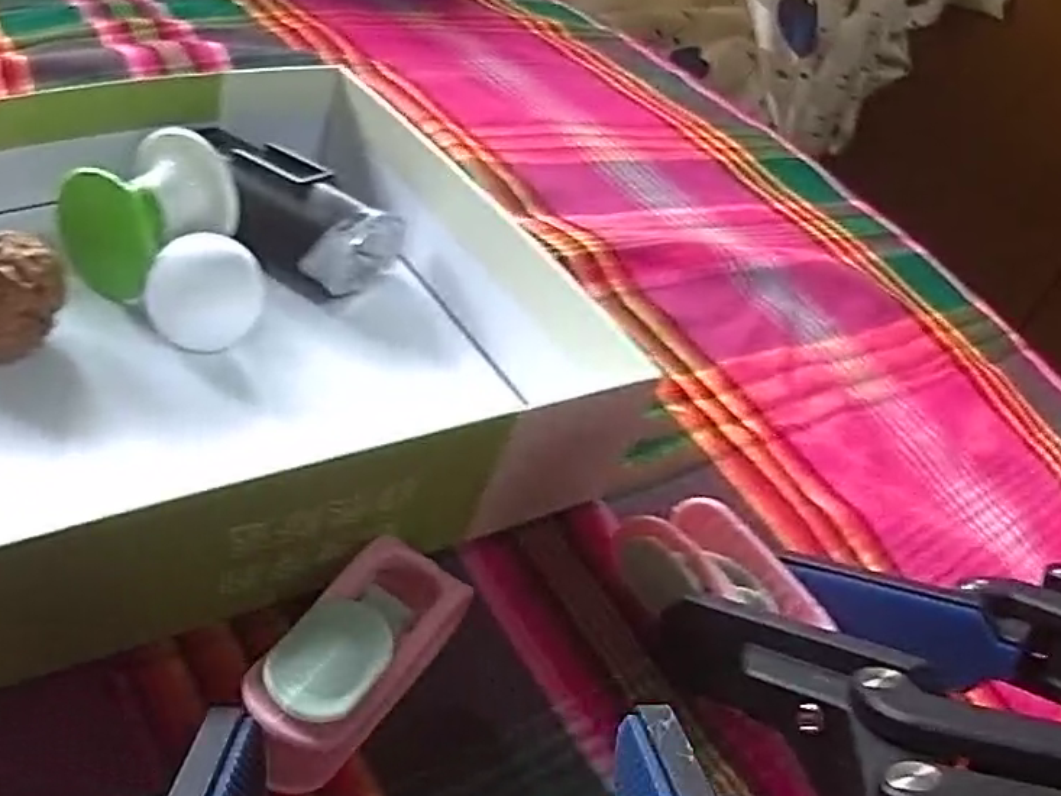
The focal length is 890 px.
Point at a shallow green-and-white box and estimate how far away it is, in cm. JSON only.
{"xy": [16, 553], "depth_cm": 11.0}
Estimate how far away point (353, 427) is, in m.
0.188
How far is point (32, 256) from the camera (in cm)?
16.8
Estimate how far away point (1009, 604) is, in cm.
14.3
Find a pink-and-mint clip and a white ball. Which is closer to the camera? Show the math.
Pink-and-mint clip: at (362, 644), depth: about 13.0 cm
White ball: at (201, 298), depth: about 18.3 cm
Comparison: 13.0 < 18.3
Closer to the camera: pink-and-mint clip
